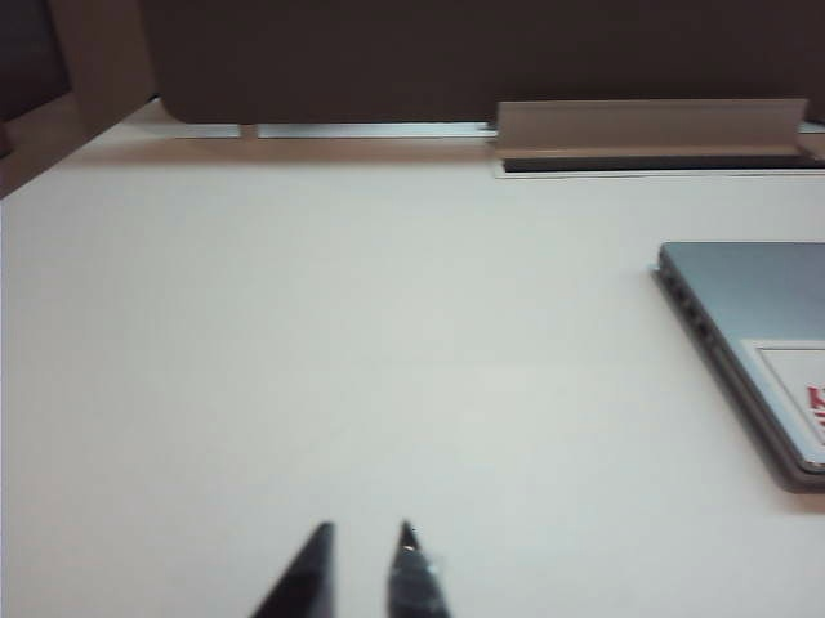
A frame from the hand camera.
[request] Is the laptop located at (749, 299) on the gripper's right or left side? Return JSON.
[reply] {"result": "right"}
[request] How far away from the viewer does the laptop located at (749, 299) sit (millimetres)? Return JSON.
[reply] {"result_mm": 384}
